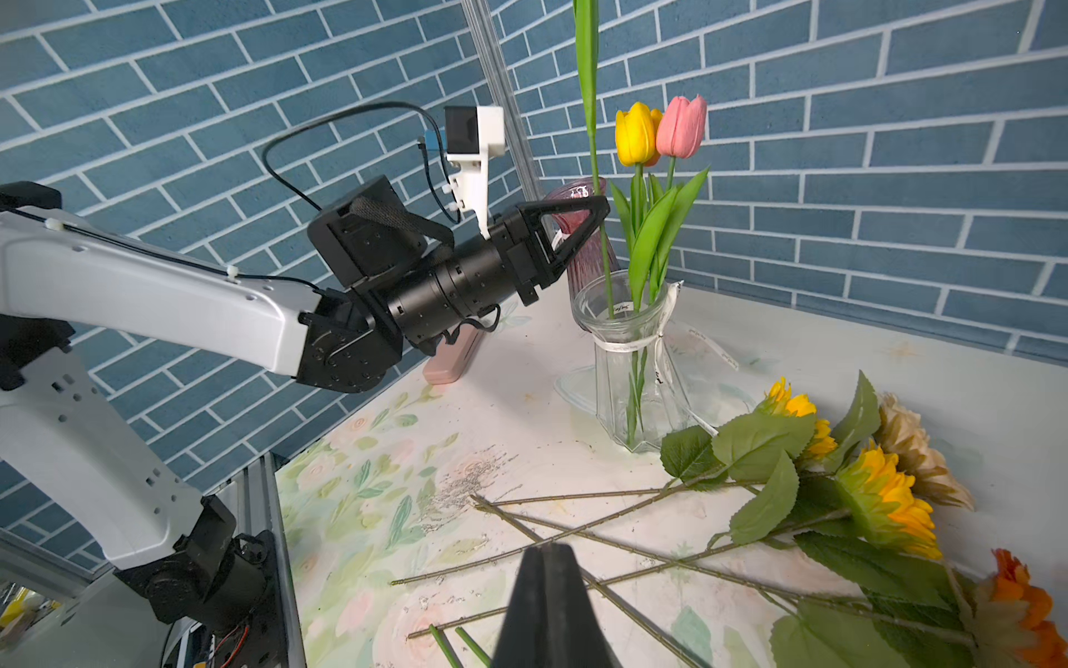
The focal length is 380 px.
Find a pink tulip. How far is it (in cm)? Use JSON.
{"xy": [680, 133], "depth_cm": 28.9}
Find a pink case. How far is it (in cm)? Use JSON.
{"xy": [446, 365], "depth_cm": 67.2}
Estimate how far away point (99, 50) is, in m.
0.458
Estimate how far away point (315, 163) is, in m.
0.617
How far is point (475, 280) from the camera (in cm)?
30.8
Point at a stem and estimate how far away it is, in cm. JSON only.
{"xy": [606, 592], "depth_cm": 34.8}
